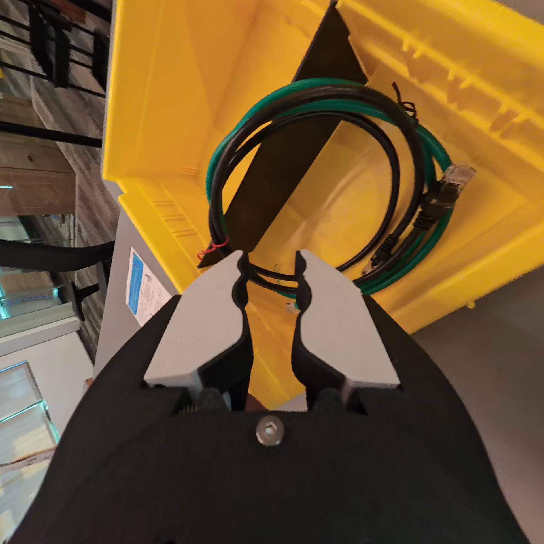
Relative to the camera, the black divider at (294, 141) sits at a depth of 0.17 metres.
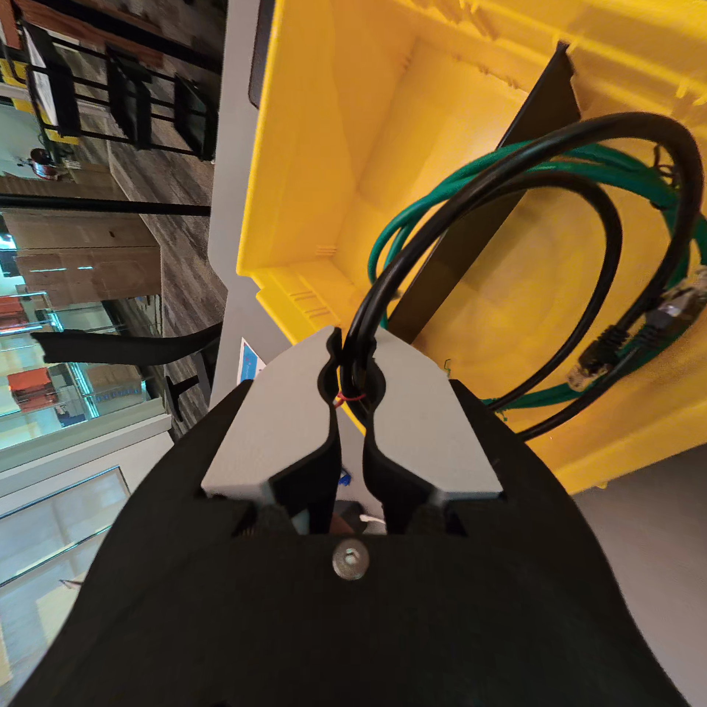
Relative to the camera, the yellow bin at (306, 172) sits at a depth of 0.23 metres.
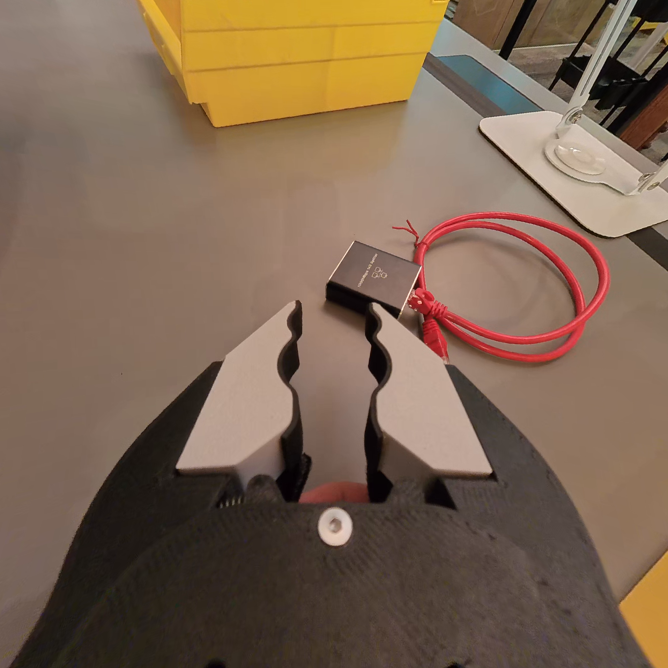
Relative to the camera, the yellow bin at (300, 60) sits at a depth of 0.28 metres.
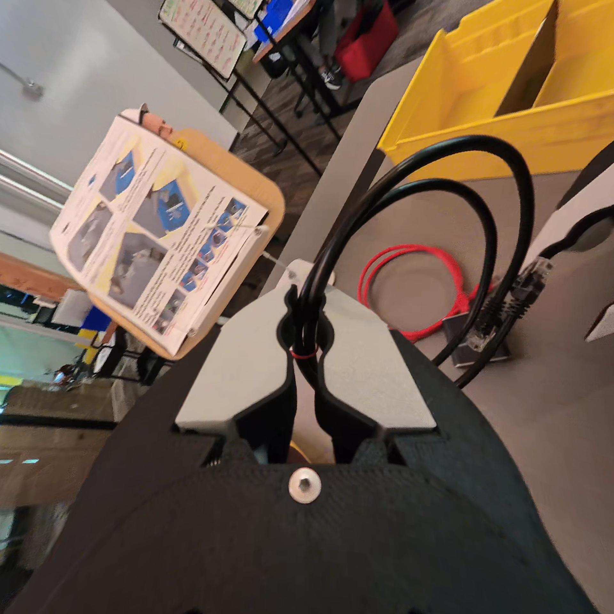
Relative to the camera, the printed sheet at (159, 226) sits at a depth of 0.43 metres.
